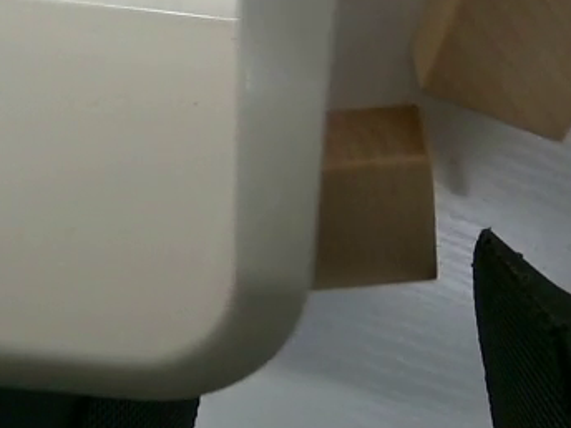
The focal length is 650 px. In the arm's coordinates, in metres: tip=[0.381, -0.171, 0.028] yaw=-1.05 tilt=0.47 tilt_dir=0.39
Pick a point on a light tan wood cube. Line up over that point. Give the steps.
Light tan wood cube: at (520, 32)
Where the gripper would land: (343, 239)
Error right in the image: about 0.032 m
Error up in the image: about 0.051 m
Image right, in the arm's axes = (cos(yaw), sin(yaw)) = (cos(-1.05), sin(-1.05)) = (0.498, -0.867)
Image up, in the arm's axes = (-sin(yaw), cos(yaw)) = (0.867, 0.498)
Move = error right * image right + error up * image up = 0.032 * (0.498, -0.867) + 0.051 * (0.867, 0.498) = (0.060, -0.002) m
Goal = tip + move = (0.381, -0.171) + (0.060, -0.002) = (0.441, -0.173) m
Length of the move = sqrt(0.060^2 + (-0.002)^2) = 0.060 m
Lined up already (within 0.02 m)? 0.060 >= 0.02, so no
